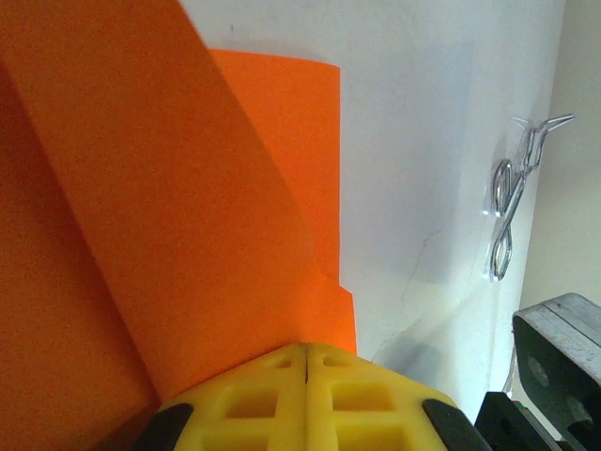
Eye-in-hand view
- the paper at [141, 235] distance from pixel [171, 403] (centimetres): 3.0
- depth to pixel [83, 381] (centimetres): 5.7
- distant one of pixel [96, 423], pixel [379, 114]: pixel [379, 114]
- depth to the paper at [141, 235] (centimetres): 5.9
